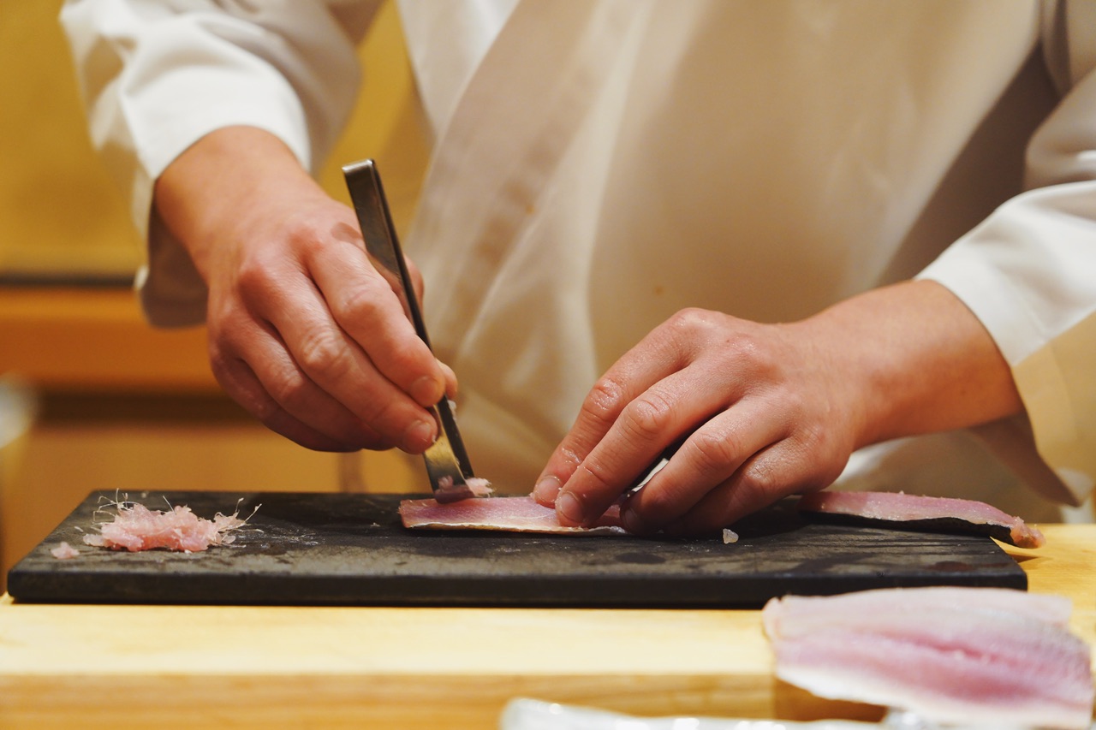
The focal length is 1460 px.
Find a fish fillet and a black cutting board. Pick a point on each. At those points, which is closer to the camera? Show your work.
Fish fillet: pixel (924, 514), depth ≈ 58.2 cm
Black cutting board: pixel (491, 561), depth ≈ 52.8 cm
Compare the depths: 52.8 < 58.2
Closer: black cutting board
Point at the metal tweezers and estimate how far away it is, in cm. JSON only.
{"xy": [396, 272], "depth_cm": 58.4}
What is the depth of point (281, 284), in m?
0.588
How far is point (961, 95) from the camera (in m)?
0.670
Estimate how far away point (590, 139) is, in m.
0.692
